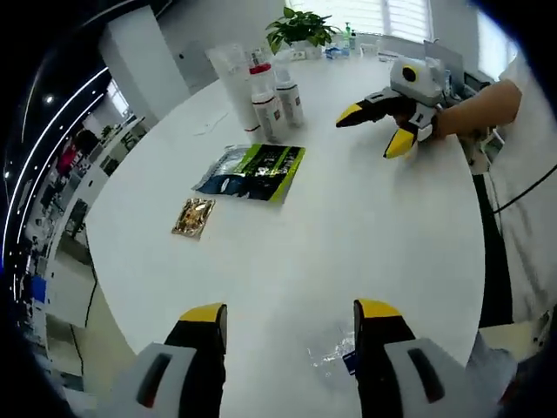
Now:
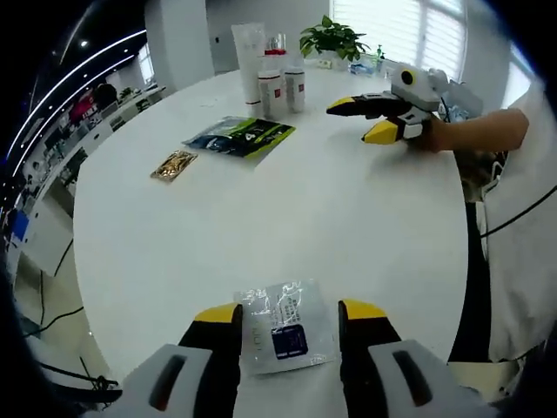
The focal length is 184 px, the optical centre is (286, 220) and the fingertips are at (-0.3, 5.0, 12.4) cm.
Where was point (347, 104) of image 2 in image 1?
[355, 113]
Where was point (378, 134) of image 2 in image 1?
[398, 148]
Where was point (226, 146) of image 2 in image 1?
[243, 188]
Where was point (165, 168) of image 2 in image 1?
[186, 222]
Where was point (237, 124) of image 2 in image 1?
[243, 156]
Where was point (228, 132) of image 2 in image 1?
[238, 169]
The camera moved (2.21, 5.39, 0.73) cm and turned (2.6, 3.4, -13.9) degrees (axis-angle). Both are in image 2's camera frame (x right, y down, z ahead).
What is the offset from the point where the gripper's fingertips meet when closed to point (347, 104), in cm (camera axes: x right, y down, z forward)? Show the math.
In image 1: (355, 113)
Lens distortion: too large to triangulate
Depth by eye ≈ 20.5 cm
Right of the camera ≈ 8.3 cm
Down from the camera ≈ -15.9 cm
From the fingertips = (right, down, depth) - fingertips = (8.3, -15.9, 20.5) - (-0.3, 5.0, 12.4) = (8.6, -20.9, 8.1) cm
Between the fingers? no
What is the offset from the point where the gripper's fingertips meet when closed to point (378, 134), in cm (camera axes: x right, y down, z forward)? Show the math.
In image 1: (398, 148)
Lens distortion: too large to triangulate
Depth by eye ≈ 17.0 cm
Right of the camera ≈ 10.1 cm
Down from the camera ≈ -9.5 cm
From the fingertips = (right, down, depth) - fingertips = (10.1, -9.5, 17.0) - (-0.3, 5.0, 12.4) = (10.4, -14.5, 4.6) cm
Between the fingers? no
